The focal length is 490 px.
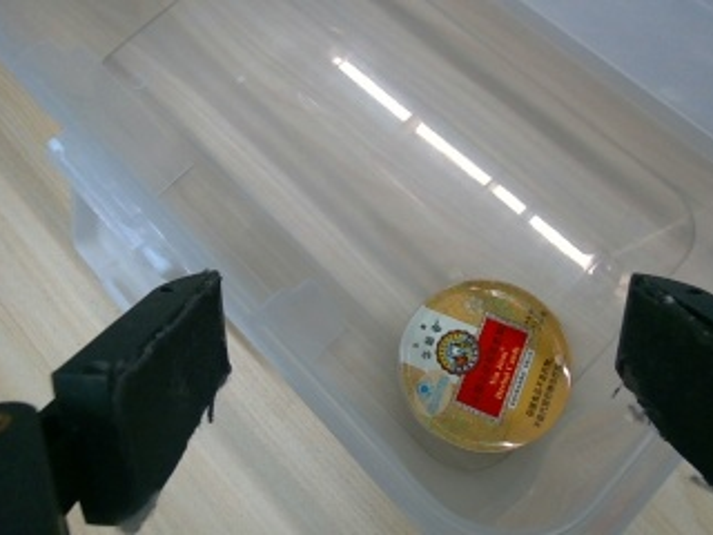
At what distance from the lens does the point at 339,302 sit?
235mm

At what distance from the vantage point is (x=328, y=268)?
24.0 centimetres

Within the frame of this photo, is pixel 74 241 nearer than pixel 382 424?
No

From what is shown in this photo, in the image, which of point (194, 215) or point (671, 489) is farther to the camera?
point (194, 215)

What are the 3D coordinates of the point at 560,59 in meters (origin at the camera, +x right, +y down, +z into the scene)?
(0.111, -0.113, 0.256)

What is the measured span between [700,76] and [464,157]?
13.3 centimetres

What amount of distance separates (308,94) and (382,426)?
0.177m

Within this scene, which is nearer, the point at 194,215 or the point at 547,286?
the point at 547,286

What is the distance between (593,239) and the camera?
0.229m

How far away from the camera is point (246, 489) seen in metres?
0.218

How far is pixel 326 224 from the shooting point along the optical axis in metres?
0.246

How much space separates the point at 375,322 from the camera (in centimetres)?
23.0

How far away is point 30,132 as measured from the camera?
0.279 meters

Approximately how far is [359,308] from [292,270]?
0.038m

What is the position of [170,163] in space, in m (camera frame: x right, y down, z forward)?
(-0.099, -0.056, 0.264)

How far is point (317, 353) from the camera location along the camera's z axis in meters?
0.230

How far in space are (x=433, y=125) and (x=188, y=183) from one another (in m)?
0.133

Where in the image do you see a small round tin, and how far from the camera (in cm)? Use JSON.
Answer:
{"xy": [484, 364], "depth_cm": 19.0}
